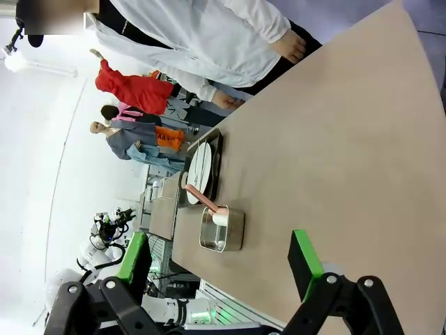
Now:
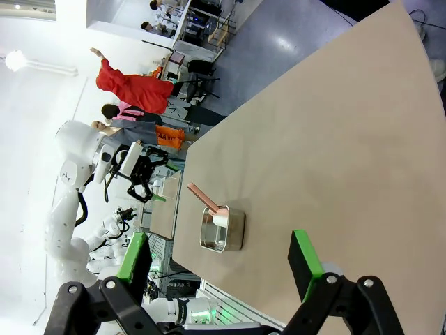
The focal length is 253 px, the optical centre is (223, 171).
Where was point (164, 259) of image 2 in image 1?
[164, 260]
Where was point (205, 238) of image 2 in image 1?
[205, 238]
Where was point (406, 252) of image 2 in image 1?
[406, 252]
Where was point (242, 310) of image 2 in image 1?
[241, 311]
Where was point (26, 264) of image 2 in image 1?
[25, 265]
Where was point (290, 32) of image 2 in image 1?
hidden
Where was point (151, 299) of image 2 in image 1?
[151, 299]
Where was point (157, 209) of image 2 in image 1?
[157, 210]
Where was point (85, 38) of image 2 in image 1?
[84, 39]
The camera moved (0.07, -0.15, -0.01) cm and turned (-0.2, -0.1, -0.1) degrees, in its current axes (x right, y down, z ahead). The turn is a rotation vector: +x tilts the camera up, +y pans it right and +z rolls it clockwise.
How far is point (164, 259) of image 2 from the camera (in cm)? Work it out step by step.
Match in image 1: (164, 260)
Lens distortion: too large to triangulate
Estimated depth ≈ 205.0 cm
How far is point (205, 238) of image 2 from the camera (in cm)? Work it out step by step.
Match in image 1: (205, 238)
Lens distortion: small
Corrected for the turn = (205, 238) rotated by (0.2, 0.1, 0.1) degrees = (205, 237)
Parallax in y = 237 − 238 = -1 px, too small to triangulate
Estimated depth ≈ 77.4 cm
